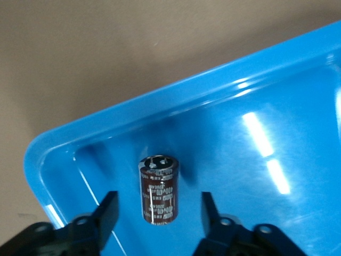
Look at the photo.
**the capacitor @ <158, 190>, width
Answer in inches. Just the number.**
1.0

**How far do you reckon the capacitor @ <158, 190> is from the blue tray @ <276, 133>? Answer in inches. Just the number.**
3.8

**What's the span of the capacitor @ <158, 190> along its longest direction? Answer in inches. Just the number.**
2.0

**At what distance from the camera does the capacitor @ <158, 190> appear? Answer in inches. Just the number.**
5.7

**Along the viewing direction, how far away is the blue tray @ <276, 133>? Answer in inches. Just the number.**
6.0

